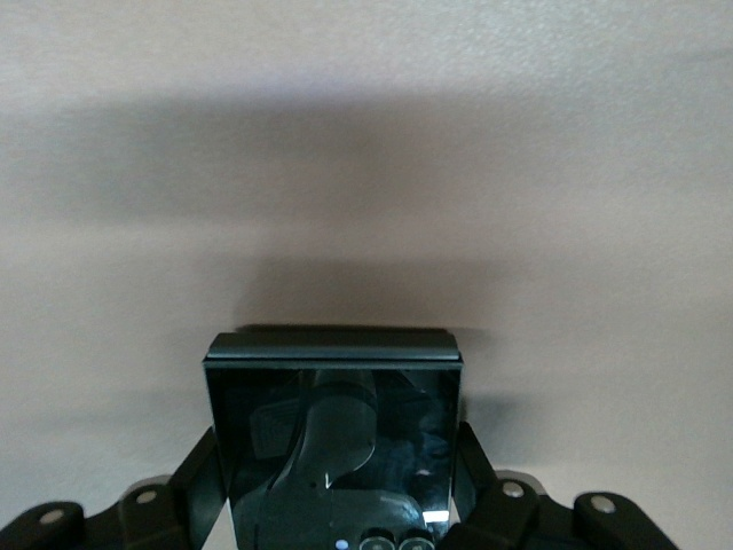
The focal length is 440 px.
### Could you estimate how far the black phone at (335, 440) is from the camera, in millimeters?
134 mm

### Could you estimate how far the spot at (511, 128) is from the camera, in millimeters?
110 mm

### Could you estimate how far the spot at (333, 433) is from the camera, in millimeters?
133 mm

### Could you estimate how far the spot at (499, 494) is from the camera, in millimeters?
107 mm

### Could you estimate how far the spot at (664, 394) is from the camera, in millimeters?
137 mm

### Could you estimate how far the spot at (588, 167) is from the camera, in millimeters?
112 mm

